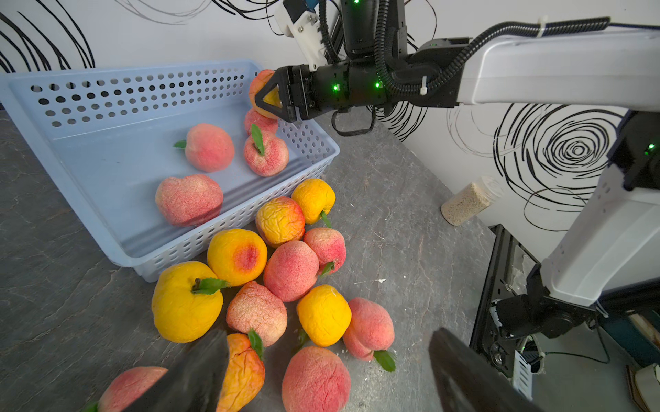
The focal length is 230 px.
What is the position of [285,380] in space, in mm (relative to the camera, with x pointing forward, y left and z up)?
(246, 46, -173)

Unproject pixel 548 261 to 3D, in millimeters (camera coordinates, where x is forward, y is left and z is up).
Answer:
(377, -360, -82)

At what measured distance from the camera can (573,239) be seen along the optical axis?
0.327m

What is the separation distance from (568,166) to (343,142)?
1.765 ft

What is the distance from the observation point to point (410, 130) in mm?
739

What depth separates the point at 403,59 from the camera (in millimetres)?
274

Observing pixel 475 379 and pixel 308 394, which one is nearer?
pixel 475 379

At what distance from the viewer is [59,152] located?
11.78 inches

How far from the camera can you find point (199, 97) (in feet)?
1.377

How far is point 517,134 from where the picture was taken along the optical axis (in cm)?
58.2

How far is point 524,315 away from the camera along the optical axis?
422 mm

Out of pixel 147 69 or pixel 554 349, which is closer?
pixel 147 69

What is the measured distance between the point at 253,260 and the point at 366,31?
0.282m

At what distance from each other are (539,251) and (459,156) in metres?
0.340

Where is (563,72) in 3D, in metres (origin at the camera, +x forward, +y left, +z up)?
(0.224, -0.228, 0.123)

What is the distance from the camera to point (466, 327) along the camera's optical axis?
43.8 centimetres

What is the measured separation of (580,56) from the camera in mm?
214

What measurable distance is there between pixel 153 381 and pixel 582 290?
0.545 m

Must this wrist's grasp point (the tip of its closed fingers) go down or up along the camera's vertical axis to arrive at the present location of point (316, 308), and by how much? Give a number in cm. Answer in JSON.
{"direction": "down", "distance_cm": 6.0}

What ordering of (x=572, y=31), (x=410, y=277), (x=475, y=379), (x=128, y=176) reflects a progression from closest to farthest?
(x=475, y=379), (x=572, y=31), (x=128, y=176), (x=410, y=277)

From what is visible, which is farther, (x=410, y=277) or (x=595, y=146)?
(x=595, y=146)

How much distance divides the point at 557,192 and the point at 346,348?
2.132ft

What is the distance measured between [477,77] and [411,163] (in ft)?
1.396

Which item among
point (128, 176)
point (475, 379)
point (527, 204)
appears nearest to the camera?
point (475, 379)

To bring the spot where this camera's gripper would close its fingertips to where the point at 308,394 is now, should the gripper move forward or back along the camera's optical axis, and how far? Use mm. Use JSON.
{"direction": "forward", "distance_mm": 130}

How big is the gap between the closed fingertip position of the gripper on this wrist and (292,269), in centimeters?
19.2

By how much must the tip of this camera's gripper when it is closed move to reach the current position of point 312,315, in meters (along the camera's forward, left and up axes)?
(0.173, 0.017, -0.066)
